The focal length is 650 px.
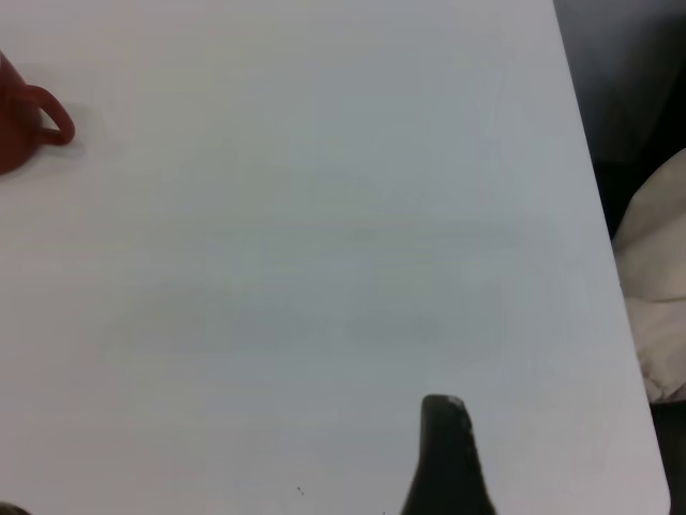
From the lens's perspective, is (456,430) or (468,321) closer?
(456,430)

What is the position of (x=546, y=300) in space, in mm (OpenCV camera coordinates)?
(157, 28, 492)

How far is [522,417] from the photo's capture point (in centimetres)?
44.8

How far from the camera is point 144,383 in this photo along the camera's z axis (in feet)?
1.486

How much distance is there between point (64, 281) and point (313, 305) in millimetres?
187

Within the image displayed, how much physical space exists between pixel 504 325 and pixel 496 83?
0.245m

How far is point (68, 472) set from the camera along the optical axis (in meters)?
0.422

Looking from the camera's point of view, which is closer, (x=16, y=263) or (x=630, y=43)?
(x=16, y=263)

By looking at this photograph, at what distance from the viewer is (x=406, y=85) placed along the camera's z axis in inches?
23.56

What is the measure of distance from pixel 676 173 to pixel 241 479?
1.810 feet

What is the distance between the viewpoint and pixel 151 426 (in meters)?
0.439

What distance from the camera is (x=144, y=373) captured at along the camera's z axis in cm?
45.7

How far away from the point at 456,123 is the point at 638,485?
1.048 ft

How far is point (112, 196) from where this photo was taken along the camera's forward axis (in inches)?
20.85

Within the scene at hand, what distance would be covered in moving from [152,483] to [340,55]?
16.05 inches

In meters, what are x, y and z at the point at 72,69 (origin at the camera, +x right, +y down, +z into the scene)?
(-0.240, -0.176, 0.598)

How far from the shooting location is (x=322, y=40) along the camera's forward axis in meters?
0.626

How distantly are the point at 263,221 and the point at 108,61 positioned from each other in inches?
9.01

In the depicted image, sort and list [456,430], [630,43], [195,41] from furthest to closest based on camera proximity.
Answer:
[630,43], [195,41], [456,430]

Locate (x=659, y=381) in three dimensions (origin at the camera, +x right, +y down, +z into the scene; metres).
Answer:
(0.312, 0.114, 0.637)

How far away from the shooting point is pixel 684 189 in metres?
0.679

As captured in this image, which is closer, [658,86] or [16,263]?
[16,263]

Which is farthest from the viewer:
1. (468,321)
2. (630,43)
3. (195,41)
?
(630,43)
